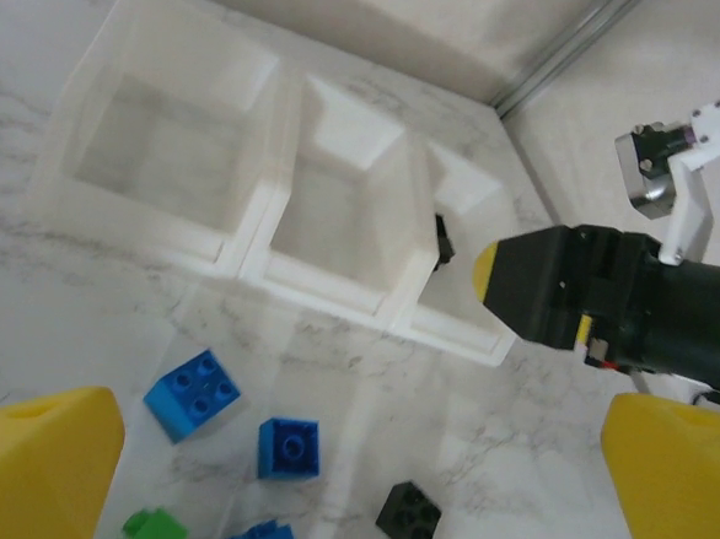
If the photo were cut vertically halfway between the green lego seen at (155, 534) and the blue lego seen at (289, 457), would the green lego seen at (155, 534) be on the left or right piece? left
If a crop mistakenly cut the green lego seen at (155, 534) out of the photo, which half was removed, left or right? left
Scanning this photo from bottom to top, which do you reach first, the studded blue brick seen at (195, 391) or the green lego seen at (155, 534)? the green lego
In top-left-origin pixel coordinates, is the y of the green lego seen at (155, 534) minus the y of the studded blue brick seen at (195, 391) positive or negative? positive
